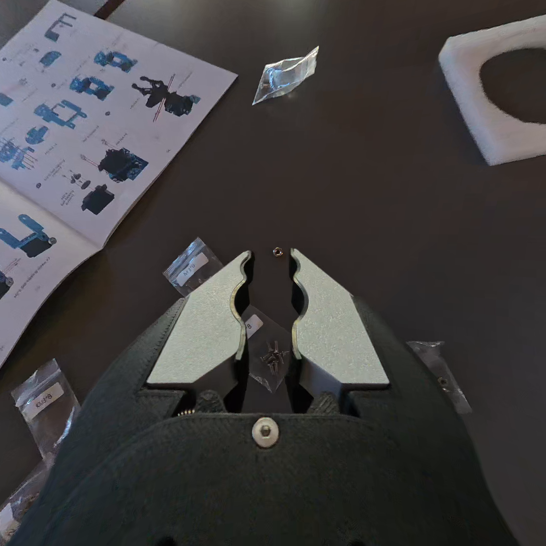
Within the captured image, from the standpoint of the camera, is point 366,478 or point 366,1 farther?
point 366,1

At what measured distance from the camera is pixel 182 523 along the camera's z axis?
39mm

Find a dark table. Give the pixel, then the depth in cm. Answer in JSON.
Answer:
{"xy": [369, 206], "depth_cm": 18.0}

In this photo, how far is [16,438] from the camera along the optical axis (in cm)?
16.6

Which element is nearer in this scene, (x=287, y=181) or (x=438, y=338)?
(x=438, y=338)

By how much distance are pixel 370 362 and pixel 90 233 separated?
0.772 feet

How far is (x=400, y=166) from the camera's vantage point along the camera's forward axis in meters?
0.18

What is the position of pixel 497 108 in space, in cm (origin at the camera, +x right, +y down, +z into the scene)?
(17.2, -12.6, 17.6)

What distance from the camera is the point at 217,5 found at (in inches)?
9.94

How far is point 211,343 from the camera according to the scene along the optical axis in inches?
2.98

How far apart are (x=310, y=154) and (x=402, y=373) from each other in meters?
0.18

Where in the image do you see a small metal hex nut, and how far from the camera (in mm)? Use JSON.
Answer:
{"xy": [278, 252], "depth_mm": 179}

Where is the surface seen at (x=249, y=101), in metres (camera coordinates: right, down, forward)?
(-0.023, -0.163, 0.217)

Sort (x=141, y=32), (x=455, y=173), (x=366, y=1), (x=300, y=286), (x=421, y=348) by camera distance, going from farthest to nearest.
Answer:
(x=141, y=32) > (x=366, y=1) > (x=455, y=173) > (x=421, y=348) > (x=300, y=286)

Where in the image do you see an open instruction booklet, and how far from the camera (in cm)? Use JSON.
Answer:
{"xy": [88, 133], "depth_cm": 22.7}

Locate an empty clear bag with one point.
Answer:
[285,75]

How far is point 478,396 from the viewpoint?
0.470ft

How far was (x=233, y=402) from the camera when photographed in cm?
15.7

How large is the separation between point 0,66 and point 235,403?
0.45 m

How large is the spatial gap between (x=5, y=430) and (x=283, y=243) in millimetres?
248

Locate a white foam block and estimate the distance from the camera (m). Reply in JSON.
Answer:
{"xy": [487, 97], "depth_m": 0.190}

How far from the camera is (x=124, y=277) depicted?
0.19m
